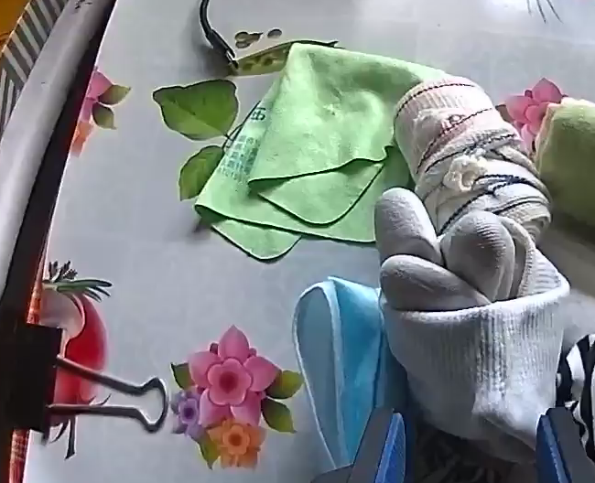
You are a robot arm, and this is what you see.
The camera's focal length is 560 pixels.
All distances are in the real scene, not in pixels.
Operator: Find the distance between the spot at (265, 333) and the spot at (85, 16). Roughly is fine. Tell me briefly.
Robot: Approximately 26 cm.
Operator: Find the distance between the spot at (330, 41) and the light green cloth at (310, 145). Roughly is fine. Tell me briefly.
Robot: Approximately 7 cm.
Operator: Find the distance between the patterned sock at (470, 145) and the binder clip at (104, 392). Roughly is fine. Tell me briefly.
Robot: Approximately 19 cm.
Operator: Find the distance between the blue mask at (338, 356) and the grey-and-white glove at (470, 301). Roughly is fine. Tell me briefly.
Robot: Approximately 5 cm.
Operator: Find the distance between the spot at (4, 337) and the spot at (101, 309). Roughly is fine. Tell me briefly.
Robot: Approximately 7 cm.
